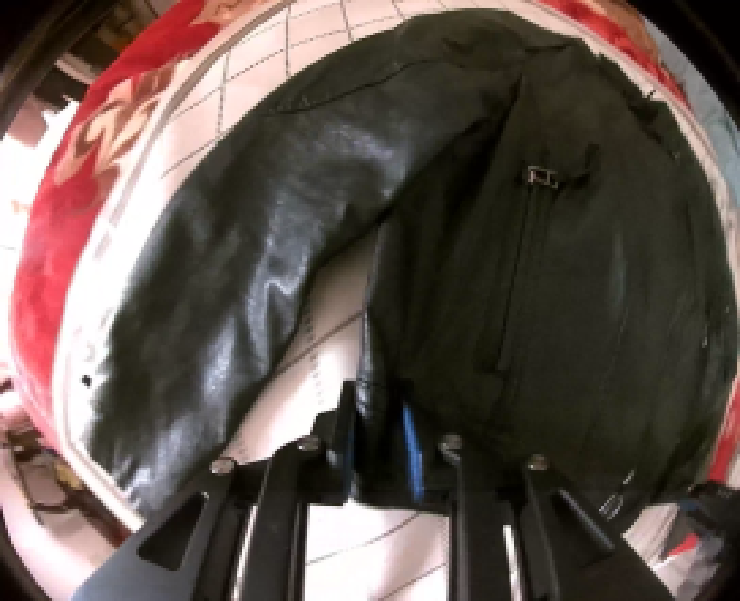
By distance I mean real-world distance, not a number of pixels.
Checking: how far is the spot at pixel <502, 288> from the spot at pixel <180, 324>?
Around 17.9 cm.
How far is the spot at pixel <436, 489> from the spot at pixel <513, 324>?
Around 10.1 cm.
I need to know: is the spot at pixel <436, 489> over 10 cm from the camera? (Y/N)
N.
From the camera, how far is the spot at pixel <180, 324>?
Around 13.6 cm.
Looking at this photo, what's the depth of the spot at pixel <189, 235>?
Around 13.1 cm.
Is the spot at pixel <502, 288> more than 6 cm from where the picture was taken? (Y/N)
Y.
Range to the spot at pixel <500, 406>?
Around 13.6 cm.
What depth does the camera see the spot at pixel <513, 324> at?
Around 13.6 cm.
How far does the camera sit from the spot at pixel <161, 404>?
Around 13.7 cm.
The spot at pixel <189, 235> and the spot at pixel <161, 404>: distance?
Around 10.6 cm.
